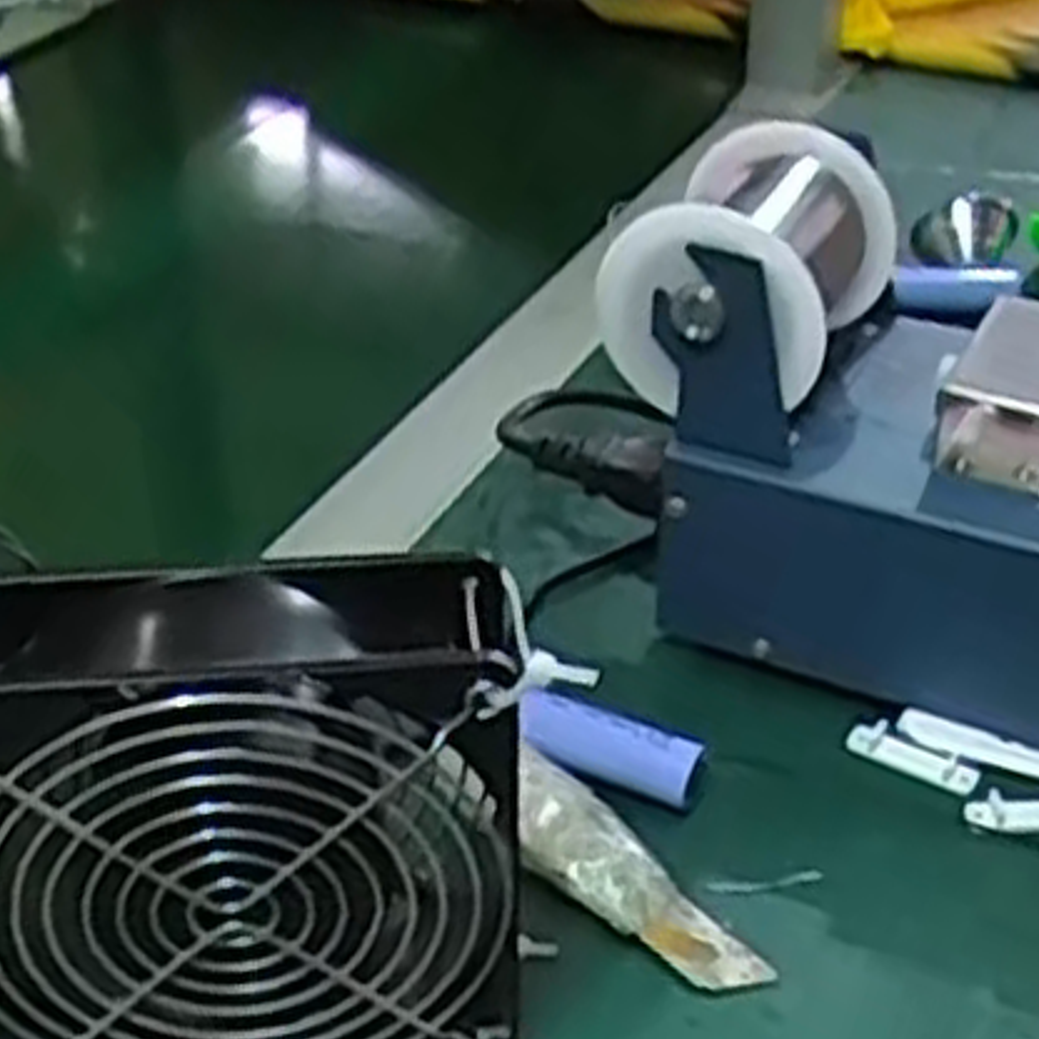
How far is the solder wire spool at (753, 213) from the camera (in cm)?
49.8
